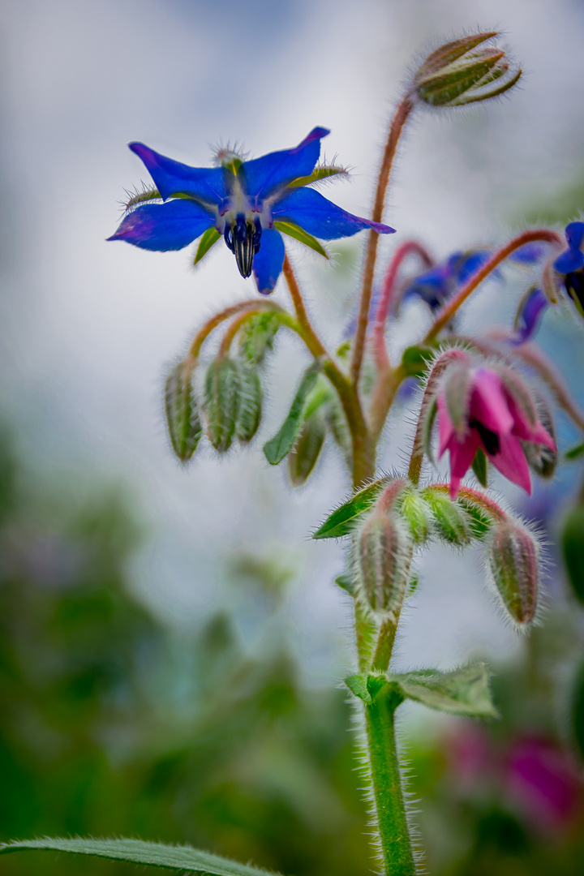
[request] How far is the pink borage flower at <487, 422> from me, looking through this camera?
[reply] The camera is 9.9 cm from the pink borage flower at <487, 422>.
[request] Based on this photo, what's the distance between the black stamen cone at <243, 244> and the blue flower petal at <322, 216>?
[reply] Straight line: 0.9 cm.
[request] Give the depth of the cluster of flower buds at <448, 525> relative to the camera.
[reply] It's roughly 10.3 cm from the lens.
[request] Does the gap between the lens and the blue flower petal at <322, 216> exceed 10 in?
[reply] no
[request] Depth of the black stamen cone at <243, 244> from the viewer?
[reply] The camera is 11.0 cm from the black stamen cone at <243, 244>.
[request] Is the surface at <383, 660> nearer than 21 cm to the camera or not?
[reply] yes
